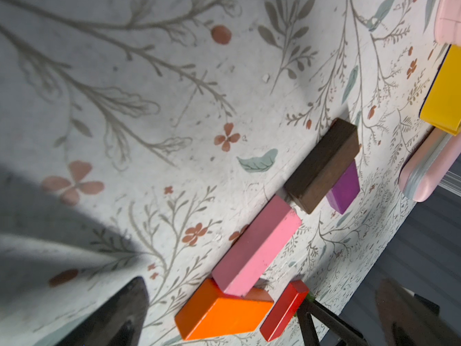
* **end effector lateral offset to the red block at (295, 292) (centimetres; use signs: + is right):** 3.3
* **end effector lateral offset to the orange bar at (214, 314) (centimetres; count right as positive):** -2.9
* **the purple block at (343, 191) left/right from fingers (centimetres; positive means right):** 6.6
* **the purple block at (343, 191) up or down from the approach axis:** down
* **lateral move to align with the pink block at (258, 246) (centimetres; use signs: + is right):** -0.3
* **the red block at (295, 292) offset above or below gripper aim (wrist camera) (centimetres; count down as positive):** 14.0
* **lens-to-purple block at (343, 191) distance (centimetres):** 19.1
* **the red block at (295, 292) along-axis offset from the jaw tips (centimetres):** 9.6
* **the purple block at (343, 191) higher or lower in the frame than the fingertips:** higher
